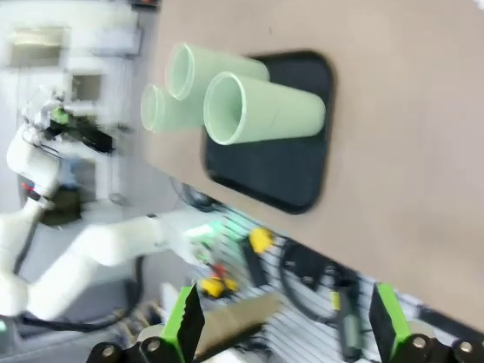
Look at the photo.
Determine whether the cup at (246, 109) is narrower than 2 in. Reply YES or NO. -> NO
